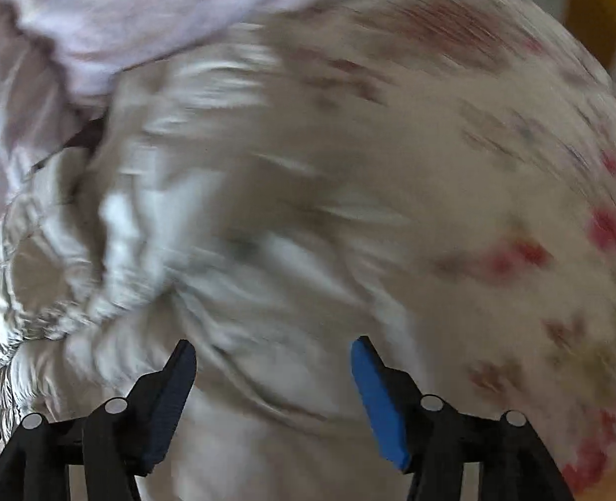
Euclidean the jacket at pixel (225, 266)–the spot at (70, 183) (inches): 7.6
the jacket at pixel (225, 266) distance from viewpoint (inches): 6.7
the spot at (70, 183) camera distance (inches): 8.6
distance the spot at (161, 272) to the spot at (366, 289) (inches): 4.9
